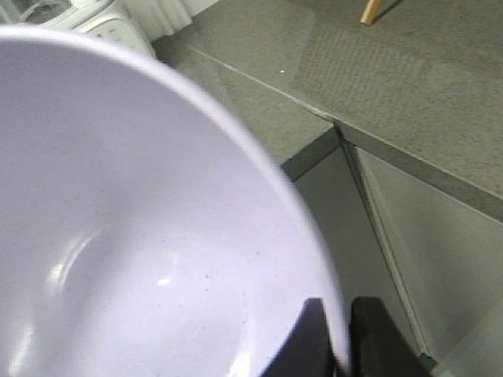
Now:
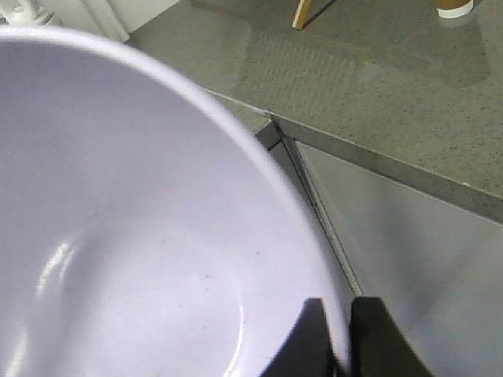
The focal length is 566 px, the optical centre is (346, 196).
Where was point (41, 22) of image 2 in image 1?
[104, 4]
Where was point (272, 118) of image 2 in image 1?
[334, 123]
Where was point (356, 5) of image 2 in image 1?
[432, 1]
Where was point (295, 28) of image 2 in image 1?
[364, 23]
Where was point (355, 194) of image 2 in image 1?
[417, 210]
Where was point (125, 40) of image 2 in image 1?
[188, 24]
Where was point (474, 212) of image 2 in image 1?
out of view
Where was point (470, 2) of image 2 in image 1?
out of view
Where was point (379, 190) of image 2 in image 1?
[445, 210]
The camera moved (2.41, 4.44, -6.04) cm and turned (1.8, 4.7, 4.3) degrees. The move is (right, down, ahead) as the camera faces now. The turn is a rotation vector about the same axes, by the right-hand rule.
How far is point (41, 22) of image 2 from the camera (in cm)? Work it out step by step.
Match in image 1: (104, 4)
Lens distortion: small
With the camera's turn undone = (104, 4) rotated by (-1.8, -4.7, -4.3) degrees = (36, 37)
Parallax in y = 37 − 22 = 15 px
Pixels from centre = 37 − 196 = -159 px
Depth = (focal length × move down − pixels from centre × move ahead) ÷ parallax = (566 × 4.44 − (-159) × (-6.04)) ÷ 15 = (2513.04 − 960.36) ÷ 15 = 1552.68 ÷ 15 = 103.5 cm
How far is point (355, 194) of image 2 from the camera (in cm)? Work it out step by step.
Match in image 1: (417, 210)
Lens distortion: small
With the camera's turn undone = (417, 210) rotated by (-1.8, -4.7, -4.3) degrees = (372, 224)
Parallax in y = 224 − 194 = 30 px
Pixels from centre = 224 − 196 = 28 px
Depth = (focal length × move down − pixels from centre × move ahead) ÷ parallax = (566 × 4.44 − 28 × (-6.04)) ÷ 30 = (2513.04 − (-169.12)) ÷ 30 = 2682.16 ÷ 30 = 89.4 cm
